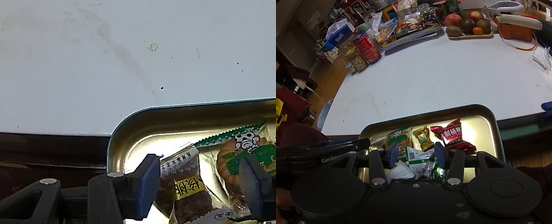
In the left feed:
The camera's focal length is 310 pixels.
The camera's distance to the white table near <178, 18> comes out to 334 mm.
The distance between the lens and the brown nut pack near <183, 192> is 207 mm.
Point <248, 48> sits 305 mm from the camera.
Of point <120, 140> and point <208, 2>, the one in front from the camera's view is point <120, 140>.
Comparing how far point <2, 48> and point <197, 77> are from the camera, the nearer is point <197, 77>.
